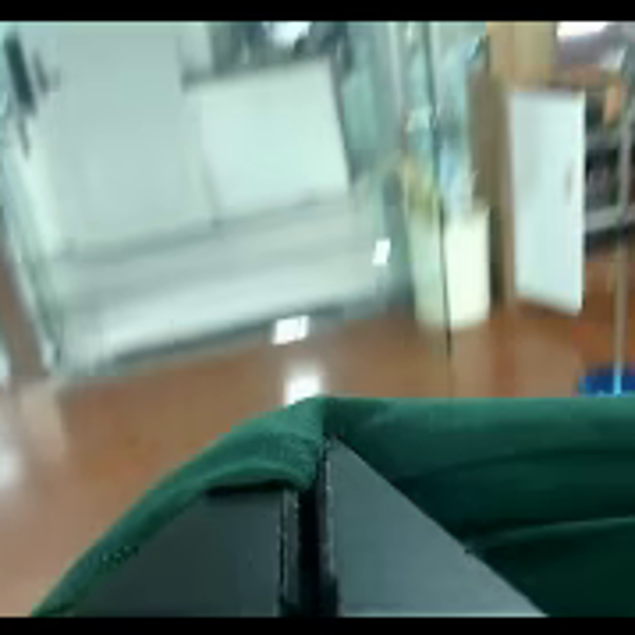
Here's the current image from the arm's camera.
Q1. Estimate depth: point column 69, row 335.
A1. ~207.8 cm.

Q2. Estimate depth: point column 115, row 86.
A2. ~187.0 cm.

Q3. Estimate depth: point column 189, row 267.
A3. ~207.3 cm.

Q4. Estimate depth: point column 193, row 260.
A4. ~206.8 cm.

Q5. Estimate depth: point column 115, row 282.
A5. ~204.9 cm.

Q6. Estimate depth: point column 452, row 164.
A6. ~205.6 cm.

